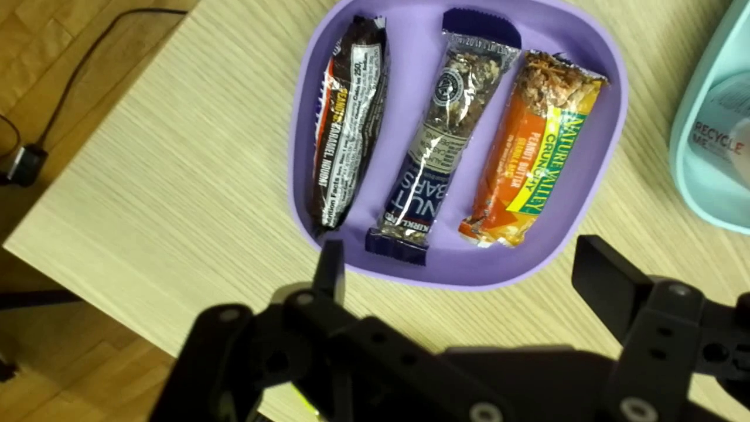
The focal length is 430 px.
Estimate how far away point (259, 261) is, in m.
0.32
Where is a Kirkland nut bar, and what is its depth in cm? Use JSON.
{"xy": [436, 146], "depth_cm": 24.9}
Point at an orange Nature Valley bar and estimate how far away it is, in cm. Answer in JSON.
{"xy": [527, 158], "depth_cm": 24.7}
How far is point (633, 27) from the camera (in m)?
0.24
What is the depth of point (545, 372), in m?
0.09
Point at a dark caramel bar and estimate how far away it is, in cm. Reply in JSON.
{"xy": [352, 117], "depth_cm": 24.7}
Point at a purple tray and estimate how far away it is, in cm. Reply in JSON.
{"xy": [408, 58], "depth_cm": 25.1}
